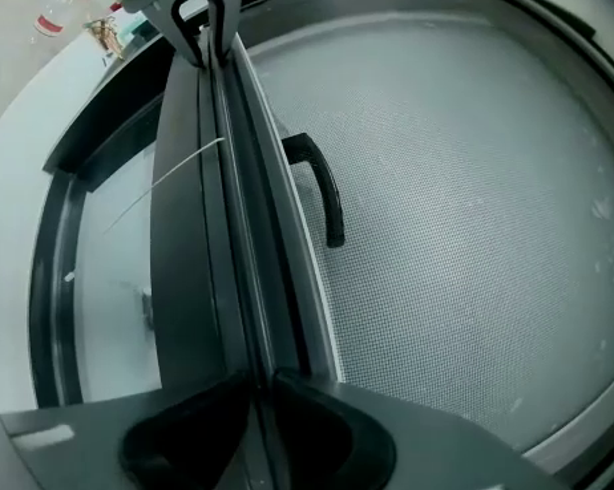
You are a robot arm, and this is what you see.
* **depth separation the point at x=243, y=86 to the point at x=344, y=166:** 0.05 metres.
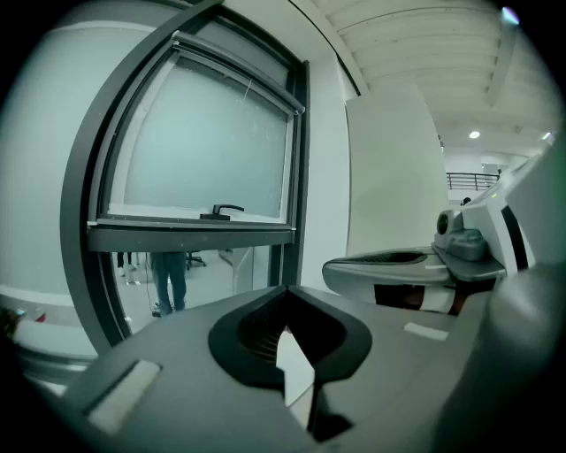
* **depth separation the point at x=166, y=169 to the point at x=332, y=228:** 0.32 metres.
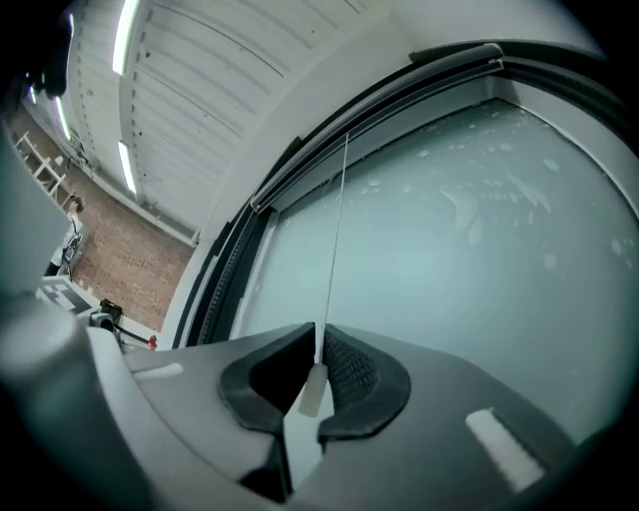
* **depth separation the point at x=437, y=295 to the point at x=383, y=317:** 0.04 metres.
